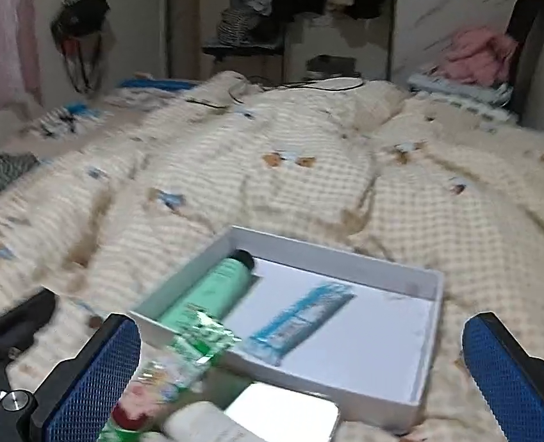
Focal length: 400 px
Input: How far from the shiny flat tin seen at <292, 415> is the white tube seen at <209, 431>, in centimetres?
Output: 6.4 cm
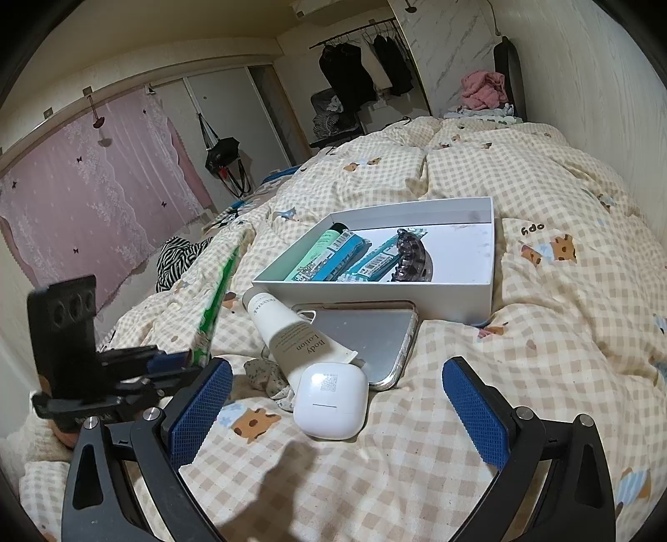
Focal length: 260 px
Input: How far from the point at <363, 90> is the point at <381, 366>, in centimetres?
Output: 253.8 cm
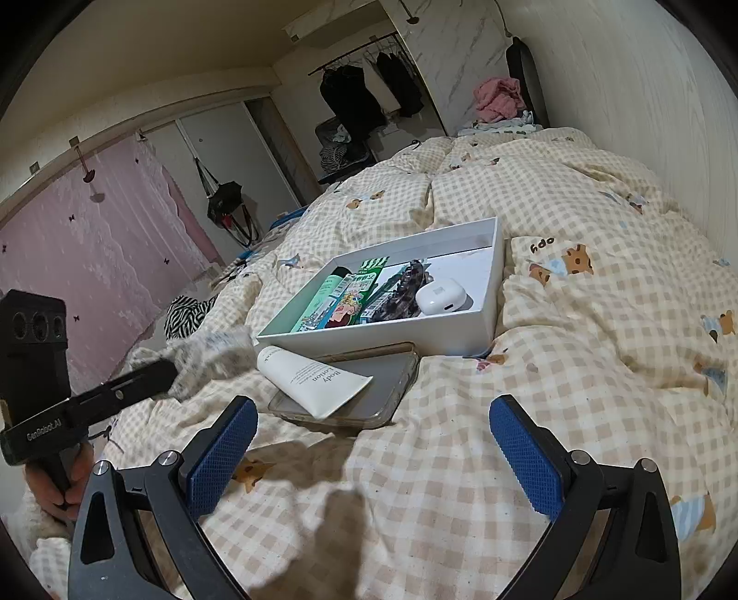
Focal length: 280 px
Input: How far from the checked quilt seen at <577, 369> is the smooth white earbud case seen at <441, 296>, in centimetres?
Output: 14.1 cm
